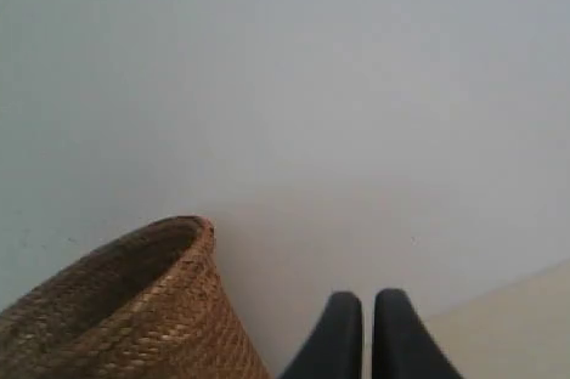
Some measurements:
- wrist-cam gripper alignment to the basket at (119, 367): left by 182 millimetres and down by 220 millimetres
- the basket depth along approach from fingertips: 271 millimetres
